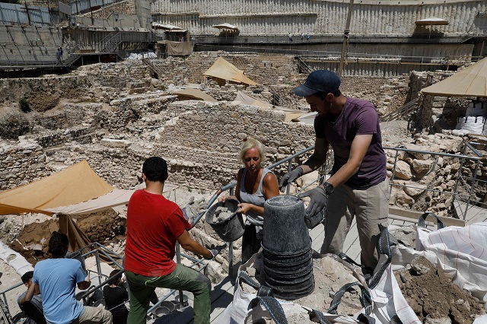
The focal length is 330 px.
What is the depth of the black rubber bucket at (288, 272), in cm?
251.8
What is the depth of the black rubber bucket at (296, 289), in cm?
255.7
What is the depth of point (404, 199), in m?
6.141
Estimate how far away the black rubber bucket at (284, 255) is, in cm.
249.0
